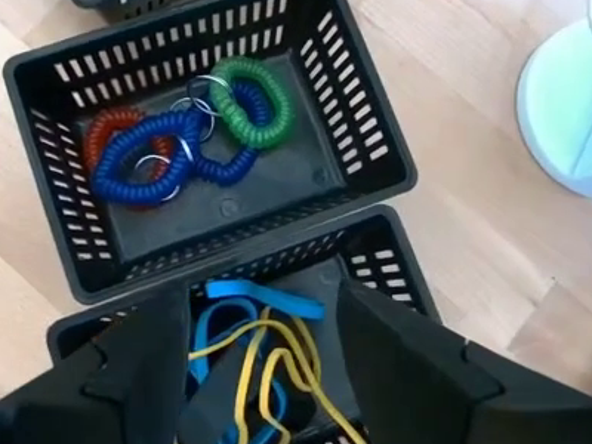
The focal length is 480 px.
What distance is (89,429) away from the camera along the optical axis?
4.4 cm

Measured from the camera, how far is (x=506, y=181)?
0.289 metres

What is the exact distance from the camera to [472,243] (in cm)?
28.1

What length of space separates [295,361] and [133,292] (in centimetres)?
9.0

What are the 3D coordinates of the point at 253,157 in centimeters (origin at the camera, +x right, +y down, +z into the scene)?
(-2.3, -3.4, 25.3)

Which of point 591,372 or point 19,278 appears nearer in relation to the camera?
point 19,278

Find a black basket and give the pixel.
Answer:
[375,277]

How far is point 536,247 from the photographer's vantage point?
0.288 m

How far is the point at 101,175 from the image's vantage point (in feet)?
0.738

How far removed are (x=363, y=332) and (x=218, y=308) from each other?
5.30 inches

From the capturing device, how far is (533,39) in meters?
0.303

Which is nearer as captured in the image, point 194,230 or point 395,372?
point 395,372

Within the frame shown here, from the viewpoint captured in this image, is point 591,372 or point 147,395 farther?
point 591,372

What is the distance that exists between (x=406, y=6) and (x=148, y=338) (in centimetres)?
27.6

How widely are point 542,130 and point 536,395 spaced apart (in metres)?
0.254

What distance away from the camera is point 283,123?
251mm

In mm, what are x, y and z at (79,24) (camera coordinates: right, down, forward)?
(-121, -111, 254)

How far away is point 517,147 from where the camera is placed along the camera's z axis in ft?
0.961
